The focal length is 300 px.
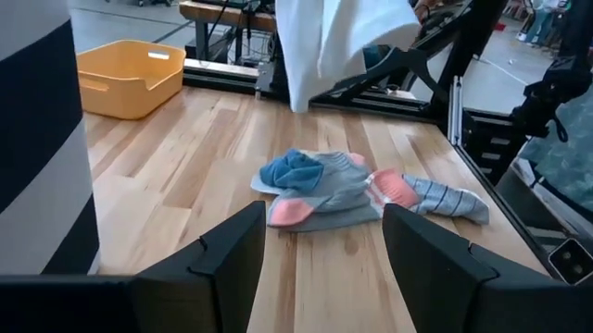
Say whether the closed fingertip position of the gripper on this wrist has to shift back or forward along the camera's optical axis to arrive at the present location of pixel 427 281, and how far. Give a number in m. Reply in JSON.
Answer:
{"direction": "back", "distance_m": 0.033}

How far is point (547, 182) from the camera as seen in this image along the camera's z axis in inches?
96.21

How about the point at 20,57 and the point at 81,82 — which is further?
the point at 81,82

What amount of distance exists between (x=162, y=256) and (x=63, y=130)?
18.1 centimetres

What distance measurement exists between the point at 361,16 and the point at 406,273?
0.207 metres

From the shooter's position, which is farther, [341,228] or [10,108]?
[341,228]

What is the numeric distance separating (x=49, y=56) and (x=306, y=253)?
289 mm

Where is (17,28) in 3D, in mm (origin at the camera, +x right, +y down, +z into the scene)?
(-118, -59, 124)

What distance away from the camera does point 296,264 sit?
0.338m

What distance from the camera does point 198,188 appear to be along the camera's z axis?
42.0 cm

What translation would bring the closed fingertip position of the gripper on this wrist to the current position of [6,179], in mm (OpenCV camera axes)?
(-146, -14, 28)

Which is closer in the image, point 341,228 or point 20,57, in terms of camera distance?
point 20,57

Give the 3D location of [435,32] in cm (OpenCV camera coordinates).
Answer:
(31.1, -31.0, 67.6)

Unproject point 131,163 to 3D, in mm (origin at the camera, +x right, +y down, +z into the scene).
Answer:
(-249, -9, 441)

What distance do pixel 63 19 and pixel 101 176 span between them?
0.976 ft

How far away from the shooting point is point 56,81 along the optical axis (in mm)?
165

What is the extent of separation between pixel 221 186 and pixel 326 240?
168 millimetres

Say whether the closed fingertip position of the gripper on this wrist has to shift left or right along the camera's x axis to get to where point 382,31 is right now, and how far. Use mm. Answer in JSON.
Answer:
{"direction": "right", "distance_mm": 52}

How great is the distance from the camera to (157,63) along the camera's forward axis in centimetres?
68.7

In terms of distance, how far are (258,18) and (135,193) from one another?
2.010 metres

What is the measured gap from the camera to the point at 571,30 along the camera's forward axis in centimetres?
60.6

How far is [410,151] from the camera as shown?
2.044 feet

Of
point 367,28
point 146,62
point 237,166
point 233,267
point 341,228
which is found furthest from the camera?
point 146,62

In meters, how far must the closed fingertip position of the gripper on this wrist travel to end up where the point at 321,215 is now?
0.292

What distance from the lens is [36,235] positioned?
0.561 feet

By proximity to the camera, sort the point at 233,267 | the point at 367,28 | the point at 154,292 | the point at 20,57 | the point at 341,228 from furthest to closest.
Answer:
the point at 341,228 > the point at 367,28 > the point at 20,57 > the point at 233,267 > the point at 154,292

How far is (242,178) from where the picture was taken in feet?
1.486
